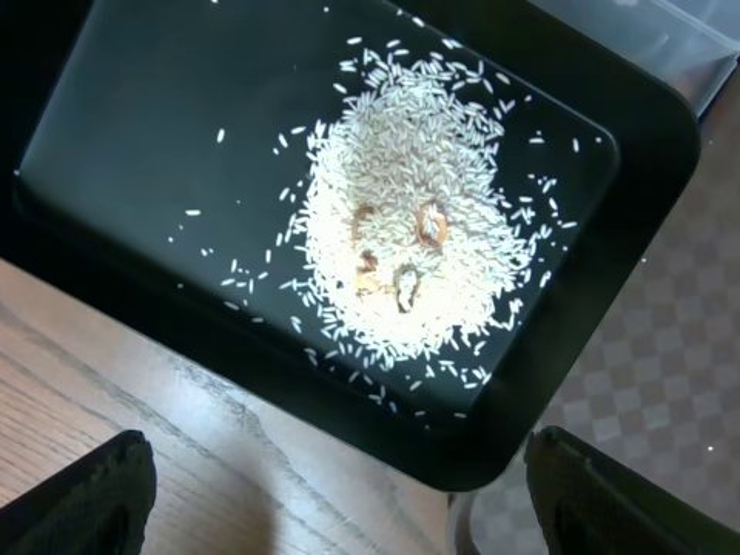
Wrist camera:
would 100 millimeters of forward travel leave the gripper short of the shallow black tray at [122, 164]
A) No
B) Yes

B

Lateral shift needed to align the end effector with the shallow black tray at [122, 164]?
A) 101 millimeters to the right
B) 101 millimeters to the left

B

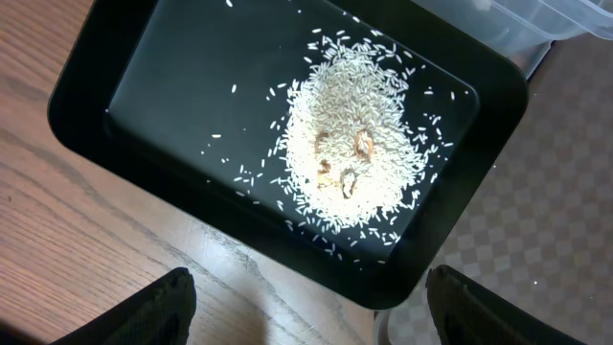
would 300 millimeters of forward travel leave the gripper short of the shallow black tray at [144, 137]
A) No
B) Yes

A

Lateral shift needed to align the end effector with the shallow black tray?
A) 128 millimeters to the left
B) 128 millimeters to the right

A

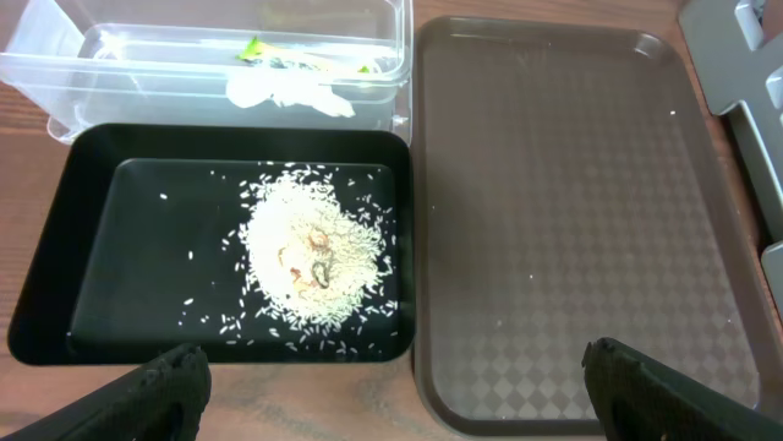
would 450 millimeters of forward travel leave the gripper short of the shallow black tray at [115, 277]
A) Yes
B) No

B

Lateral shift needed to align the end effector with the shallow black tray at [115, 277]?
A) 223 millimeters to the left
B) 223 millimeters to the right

A

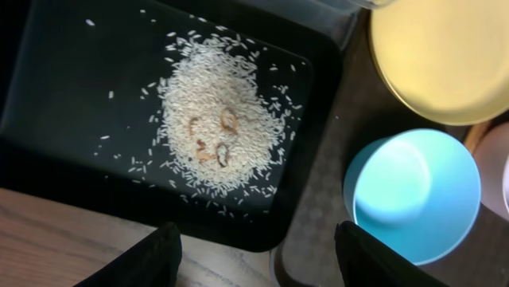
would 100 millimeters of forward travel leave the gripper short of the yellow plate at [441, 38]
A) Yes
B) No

A

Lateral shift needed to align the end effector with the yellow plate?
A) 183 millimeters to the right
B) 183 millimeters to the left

A

